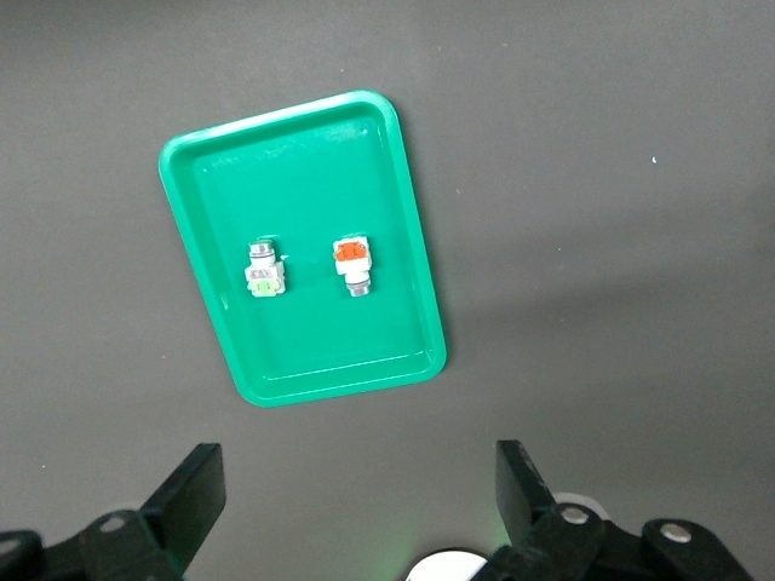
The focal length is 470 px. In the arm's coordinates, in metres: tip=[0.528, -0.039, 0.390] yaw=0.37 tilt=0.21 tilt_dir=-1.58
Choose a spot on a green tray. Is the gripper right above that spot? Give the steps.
Green tray: pixel (308, 176)
Spot straight below the gripper: (408, 256)
Gap right in the picture ~ -0.110 m
Gap up in the picture ~ 0.089 m
Picture right, in the arm's axes = (cos(yaw), sin(yaw)) = (cos(0.37), sin(0.37)) = (0.932, 0.362)
Picture up, in the arm's axes = (-sin(yaw), cos(yaw)) = (-0.362, 0.932)
Move = gap right * picture right + gap up * picture up = -0.110 * (0.932, 0.362) + 0.089 * (-0.362, 0.932) = (-0.135, 0.043) m
New position = tip + move = (0.528, -0.039) + (-0.135, 0.043) = (0.393, 0.004) m
Length of the move = sqrt((-0.135)**2 + 0.043**2) = 0.142 m
Lined up (within 0.02 m)? 0.142 >= 0.02, so no
